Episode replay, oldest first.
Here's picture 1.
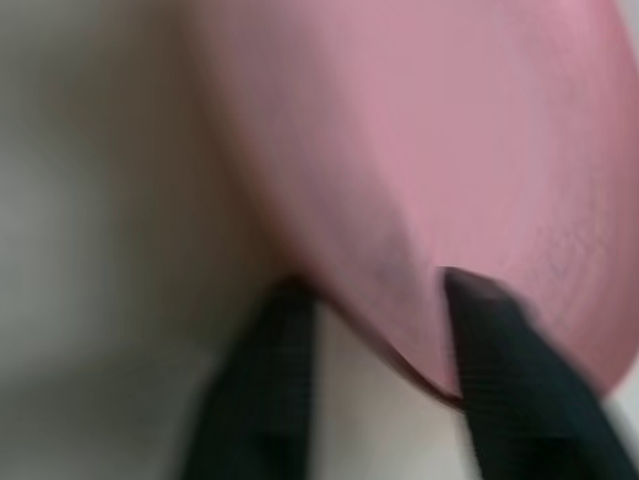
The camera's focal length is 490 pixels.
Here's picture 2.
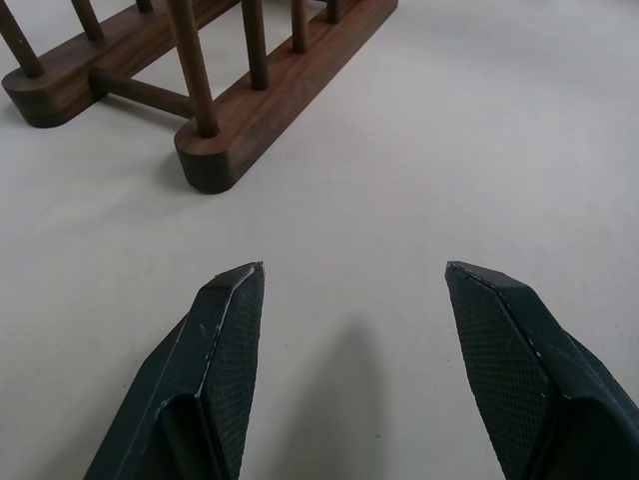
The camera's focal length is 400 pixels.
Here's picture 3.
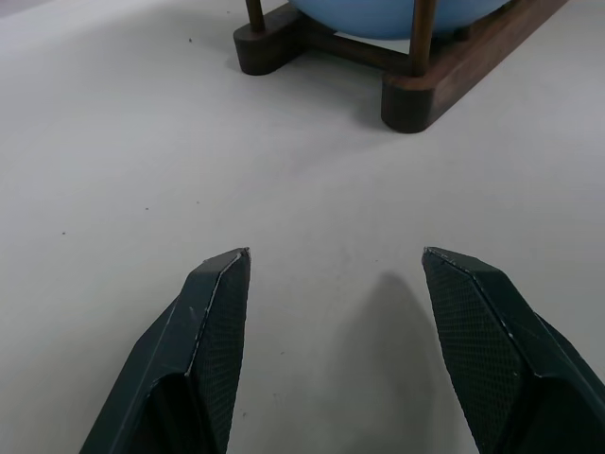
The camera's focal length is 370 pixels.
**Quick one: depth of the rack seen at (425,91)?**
14.9 centimeters

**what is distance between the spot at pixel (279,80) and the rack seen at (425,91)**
8.4 centimeters

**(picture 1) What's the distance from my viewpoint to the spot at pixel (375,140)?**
11.6 centimeters

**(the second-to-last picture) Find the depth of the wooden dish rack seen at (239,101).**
17.1 centimeters

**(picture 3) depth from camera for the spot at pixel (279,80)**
20.0 centimeters

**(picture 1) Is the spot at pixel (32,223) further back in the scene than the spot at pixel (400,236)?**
no

